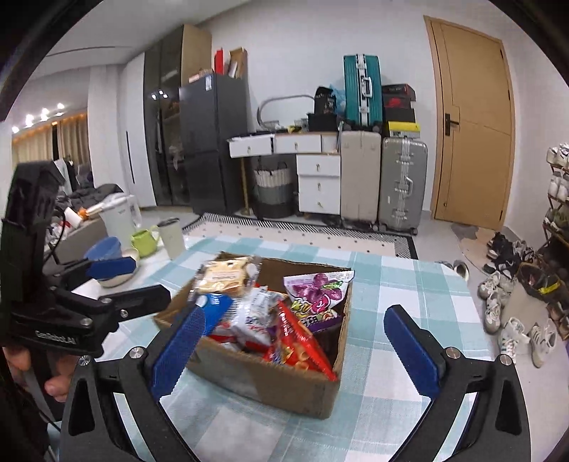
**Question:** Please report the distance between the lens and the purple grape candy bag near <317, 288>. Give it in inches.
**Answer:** 10.9

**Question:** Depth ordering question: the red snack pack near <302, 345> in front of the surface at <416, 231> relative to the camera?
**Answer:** Yes

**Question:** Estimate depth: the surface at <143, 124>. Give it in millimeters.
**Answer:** 2425

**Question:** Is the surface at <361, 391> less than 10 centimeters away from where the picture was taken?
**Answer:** No

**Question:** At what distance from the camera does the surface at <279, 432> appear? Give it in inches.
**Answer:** 7.8

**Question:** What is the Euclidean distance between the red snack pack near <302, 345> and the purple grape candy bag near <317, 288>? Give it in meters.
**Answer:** 0.091

